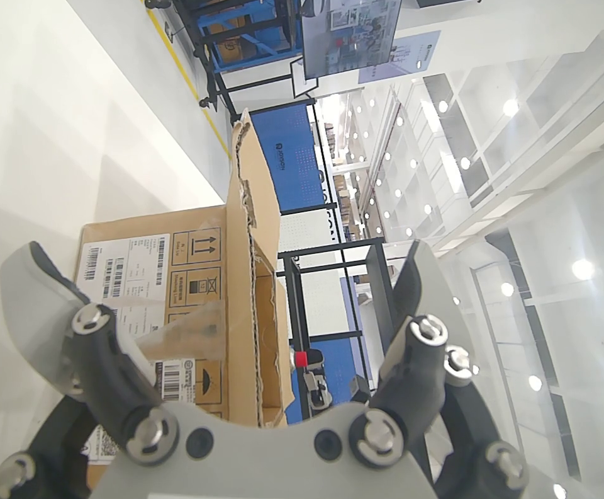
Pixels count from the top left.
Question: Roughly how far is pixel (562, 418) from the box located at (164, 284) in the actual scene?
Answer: 20.0 feet.

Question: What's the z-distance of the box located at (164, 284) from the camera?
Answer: 0.8 feet.

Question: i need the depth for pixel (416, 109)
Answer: 16.6 feet.

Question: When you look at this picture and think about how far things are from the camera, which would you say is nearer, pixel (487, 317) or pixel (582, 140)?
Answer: Pixel (582, 140).

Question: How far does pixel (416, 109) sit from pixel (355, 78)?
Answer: 6.8 feet.

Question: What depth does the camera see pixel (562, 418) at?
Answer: 14.6 feet.

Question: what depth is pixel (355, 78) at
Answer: 11.4 feet.

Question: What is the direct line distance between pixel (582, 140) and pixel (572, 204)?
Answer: 2.9 feet.

